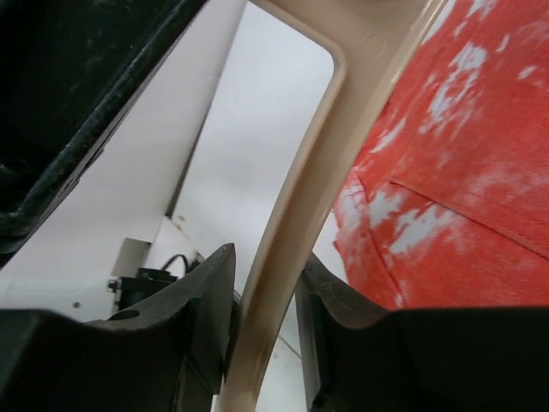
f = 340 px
(1) Compute the norm of the vector from the point at (509, 268) to the point at (109, 29). I need it in cm. No need to be exact. Just the number.
Solution: 26
(2) which is nearer, the point at (262, 233) or the point at (28, 122)
Solution: point at (28, 122)
(3) Does the point at (509, 268) fall at a range of less than 50 cm from the camera? Reply YES or NO.
Solution: YES
(4) Estimate how far from the lens the point at (146, 38) is. I need it in cm. No need to be exact. Just the number.
Solution: 7
(5) Estimate depth: the point at (303, 258). I need it in cm. No need to be exact. Just the number.
Solution: 10
(6) In this photo, does the point at (369, 152) lie less than 70 cm from the point the shot was taken from? Reply YES or NO.
Solution: YES
